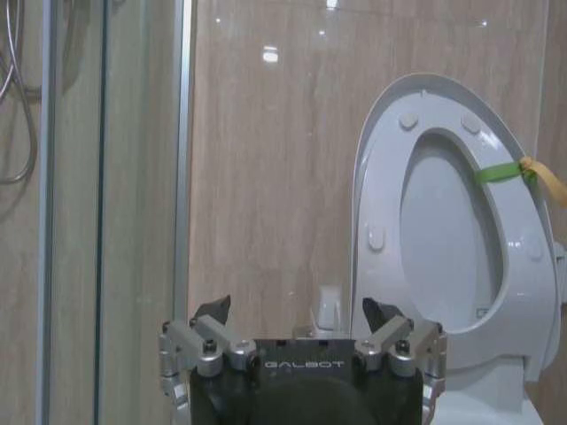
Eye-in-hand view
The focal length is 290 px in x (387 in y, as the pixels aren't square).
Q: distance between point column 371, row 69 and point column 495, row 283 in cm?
54.2 cm
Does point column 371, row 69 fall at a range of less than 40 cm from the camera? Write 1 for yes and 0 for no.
0
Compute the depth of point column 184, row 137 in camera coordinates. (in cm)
79.1 cm
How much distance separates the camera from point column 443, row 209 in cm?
60.3 cm
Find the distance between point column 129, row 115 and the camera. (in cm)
74.7 cm
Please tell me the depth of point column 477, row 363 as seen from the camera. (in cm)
49.2 cm
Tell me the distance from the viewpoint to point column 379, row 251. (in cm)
51.4 cm
